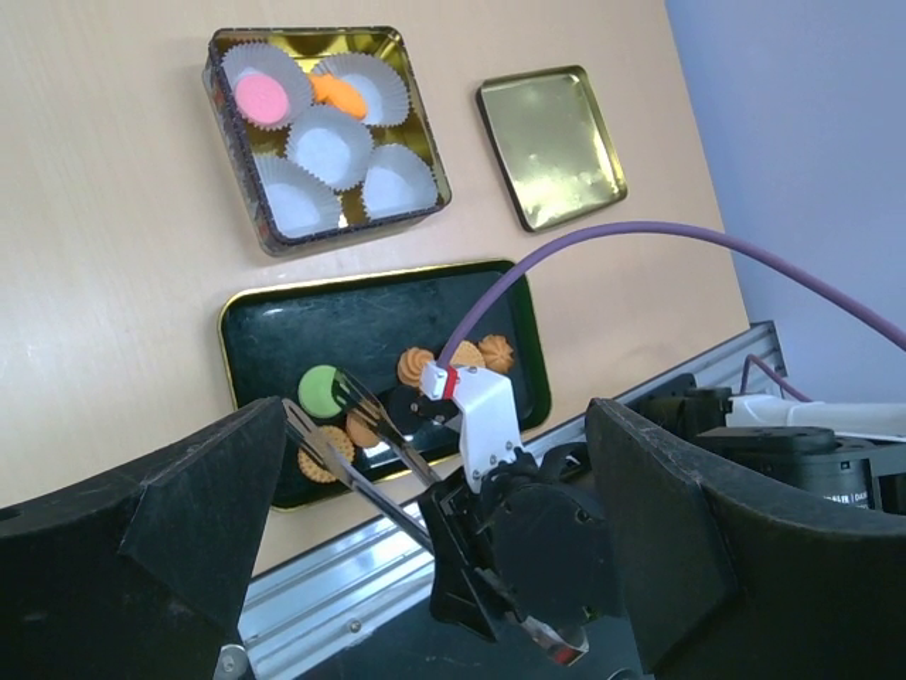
> If this photo were mirrored left to right, would the part of the black tray near column 269, row 333 end up on the left half? Return JSON.
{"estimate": "no"}
> Should the robot plan a narrower path for the white paper cups than for the gold tin near column 425, row 135? Return JSON.
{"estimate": "yes"}
> Which direction, right or left, would a camera pan that heads toward the black tray near column 269, row 333? Return JSON.
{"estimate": "left"}
